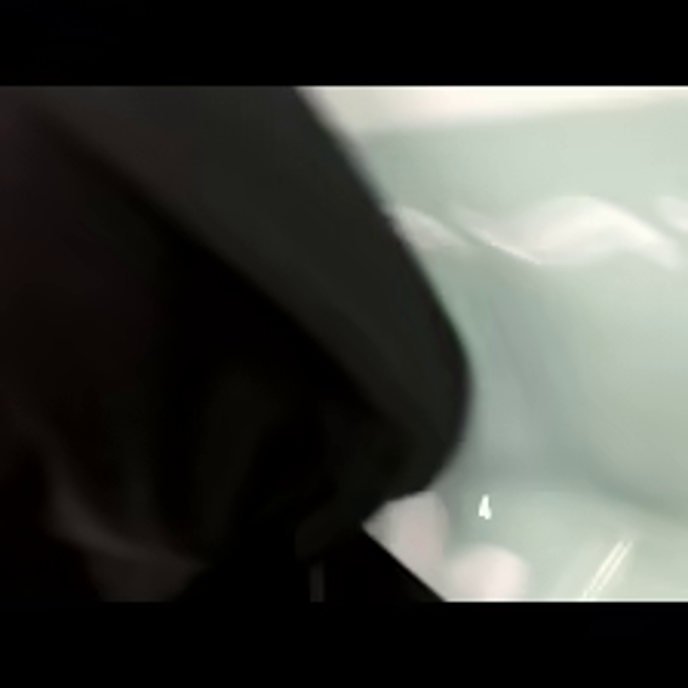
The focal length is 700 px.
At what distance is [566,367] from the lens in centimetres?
13.3

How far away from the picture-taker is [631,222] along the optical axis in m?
0.113

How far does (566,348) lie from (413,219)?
3.9 centimetres

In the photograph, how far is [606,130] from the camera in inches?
4.28

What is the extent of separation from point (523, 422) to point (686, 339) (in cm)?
3.9

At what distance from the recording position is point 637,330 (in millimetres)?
120

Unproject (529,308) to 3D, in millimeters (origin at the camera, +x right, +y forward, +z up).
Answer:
(44, 133, 14)

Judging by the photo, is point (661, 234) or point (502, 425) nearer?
point (661, 234)

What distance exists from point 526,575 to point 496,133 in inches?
3.89

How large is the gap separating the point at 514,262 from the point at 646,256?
23 millimetres

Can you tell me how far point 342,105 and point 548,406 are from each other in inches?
2.87

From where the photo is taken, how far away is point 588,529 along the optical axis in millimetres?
146

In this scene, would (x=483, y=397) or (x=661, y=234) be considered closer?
(x=661, y=234)

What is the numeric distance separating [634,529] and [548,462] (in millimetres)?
20

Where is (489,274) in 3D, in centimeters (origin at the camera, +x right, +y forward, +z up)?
(3.7, 13.6, 2.1)

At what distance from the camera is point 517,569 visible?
6.47 inches

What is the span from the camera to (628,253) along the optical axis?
11.5cm

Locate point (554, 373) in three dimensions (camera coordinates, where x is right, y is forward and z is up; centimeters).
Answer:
(4.9, 13.6, 0.2)

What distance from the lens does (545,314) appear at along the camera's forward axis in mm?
131

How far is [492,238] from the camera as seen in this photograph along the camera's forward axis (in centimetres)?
13.2
